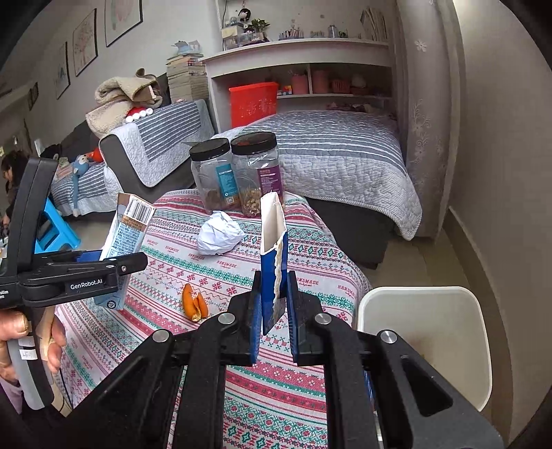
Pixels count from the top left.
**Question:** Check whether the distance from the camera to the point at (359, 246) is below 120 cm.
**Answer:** Yes.

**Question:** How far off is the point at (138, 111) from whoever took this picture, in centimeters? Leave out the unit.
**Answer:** 82.6

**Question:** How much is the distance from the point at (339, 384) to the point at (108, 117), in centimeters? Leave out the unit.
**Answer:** 119.7

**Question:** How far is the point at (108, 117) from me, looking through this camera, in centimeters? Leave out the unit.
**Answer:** 69.0

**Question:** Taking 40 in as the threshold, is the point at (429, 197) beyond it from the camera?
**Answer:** No.

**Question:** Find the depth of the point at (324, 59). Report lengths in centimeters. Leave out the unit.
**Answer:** 72.5

